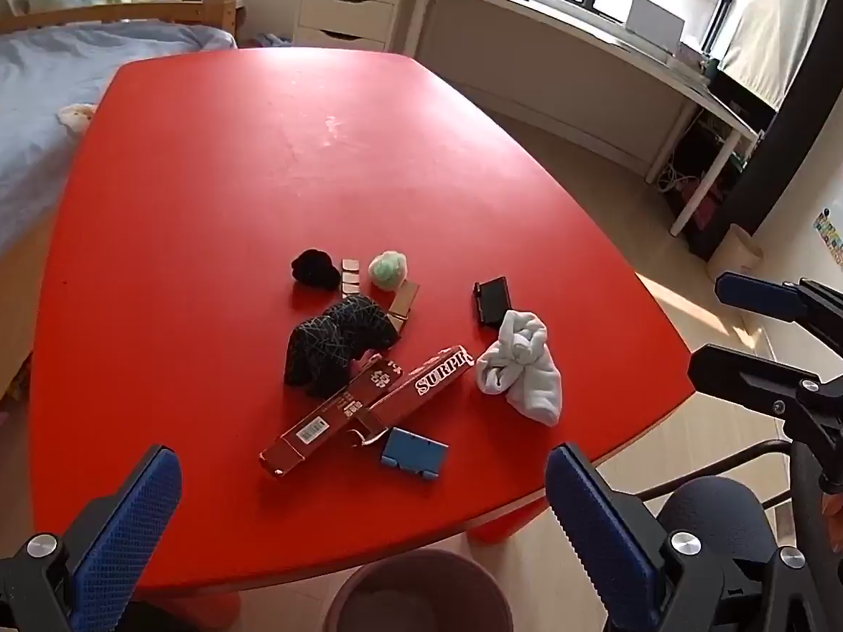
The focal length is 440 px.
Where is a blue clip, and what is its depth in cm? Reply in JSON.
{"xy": [413, 452], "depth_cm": 22.5}
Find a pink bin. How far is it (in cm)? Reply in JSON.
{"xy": [421, 628], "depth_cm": 53.4}
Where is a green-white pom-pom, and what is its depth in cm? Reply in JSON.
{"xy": [388, 268], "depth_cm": 30.0}
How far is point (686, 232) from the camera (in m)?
1.505
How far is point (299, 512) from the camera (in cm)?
20.4
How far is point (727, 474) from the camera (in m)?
0.821
